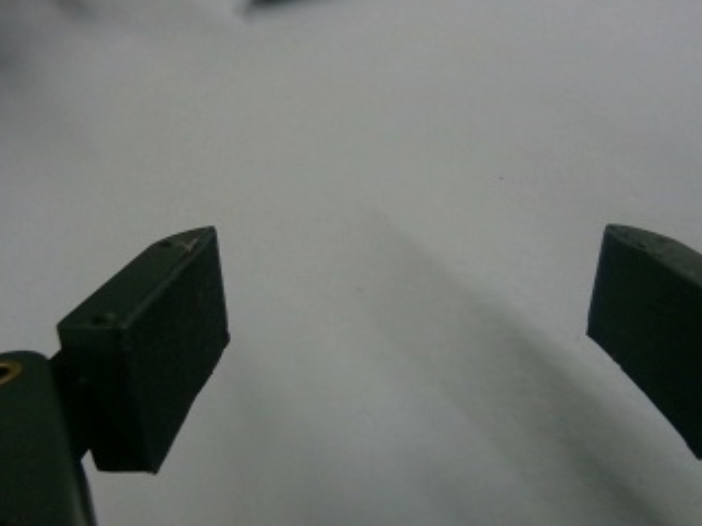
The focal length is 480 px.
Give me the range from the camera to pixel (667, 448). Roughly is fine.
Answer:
Pixel (667, 448) sits 0.11 meters from the camera.
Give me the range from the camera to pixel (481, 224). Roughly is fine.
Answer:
Pixel (481, 224) sits 0.15 meters from the camera.
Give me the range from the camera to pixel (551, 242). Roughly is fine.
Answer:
Pixel (551, 242) sits 0.14 meters from the camera.
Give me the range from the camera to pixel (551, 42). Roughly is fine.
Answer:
Pixel (551, 42) sits 0.18 meters from the camera.
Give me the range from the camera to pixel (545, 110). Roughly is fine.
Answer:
Pixel (545, 110) sits 0.17 meters from the camera.
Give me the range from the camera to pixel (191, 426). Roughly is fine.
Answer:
Pixel (191, 426) sits 0.15 meters from the camera.
